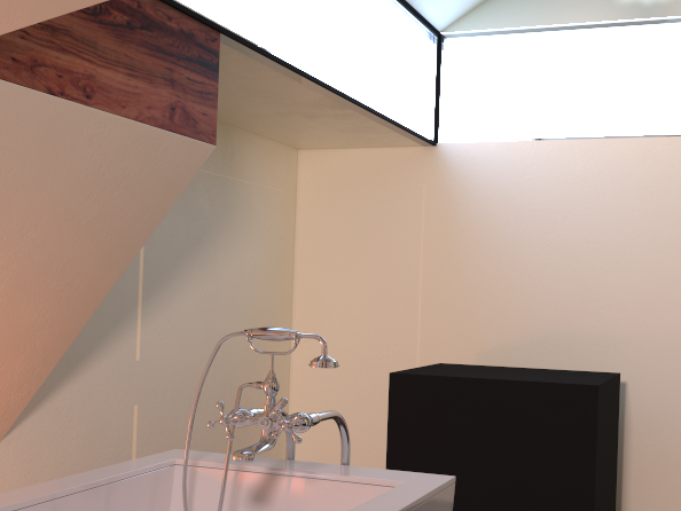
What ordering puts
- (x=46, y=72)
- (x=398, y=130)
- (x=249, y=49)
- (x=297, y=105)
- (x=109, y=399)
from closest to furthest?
(x=46, y=72) → (x=249, y=49) → (x=109, y=399) → (x=297, y=105) → (x=398, y=130)

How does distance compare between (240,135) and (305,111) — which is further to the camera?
(240,135)

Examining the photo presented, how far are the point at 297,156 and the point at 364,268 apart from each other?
0.75 meters

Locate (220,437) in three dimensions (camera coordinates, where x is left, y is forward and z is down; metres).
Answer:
(0.59, 4.95, 0.89)

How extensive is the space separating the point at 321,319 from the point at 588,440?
200cm

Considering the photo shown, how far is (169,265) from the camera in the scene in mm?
4460

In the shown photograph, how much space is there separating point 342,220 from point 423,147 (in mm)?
602

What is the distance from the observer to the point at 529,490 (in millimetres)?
4094

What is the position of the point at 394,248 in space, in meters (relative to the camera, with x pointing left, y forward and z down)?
(-0.29, 5.51, -0.04)

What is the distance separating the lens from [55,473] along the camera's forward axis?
3742 millimetres

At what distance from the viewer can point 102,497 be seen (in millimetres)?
2326

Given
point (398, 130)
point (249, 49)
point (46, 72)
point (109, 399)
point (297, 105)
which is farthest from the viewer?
point (398, 130)

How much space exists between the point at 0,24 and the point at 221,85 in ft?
6.51

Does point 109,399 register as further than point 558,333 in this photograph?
No

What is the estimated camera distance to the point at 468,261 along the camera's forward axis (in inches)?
211

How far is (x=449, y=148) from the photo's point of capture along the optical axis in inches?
214

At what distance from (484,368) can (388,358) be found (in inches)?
32.7

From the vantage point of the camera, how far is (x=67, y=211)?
2800 mm

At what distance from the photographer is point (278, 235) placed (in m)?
5.52

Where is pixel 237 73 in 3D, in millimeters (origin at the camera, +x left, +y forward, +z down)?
(384, 3819, -678)

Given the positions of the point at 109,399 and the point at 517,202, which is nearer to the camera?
the point at 109,399

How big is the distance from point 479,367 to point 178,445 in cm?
147

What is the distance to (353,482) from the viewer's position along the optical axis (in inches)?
97.0
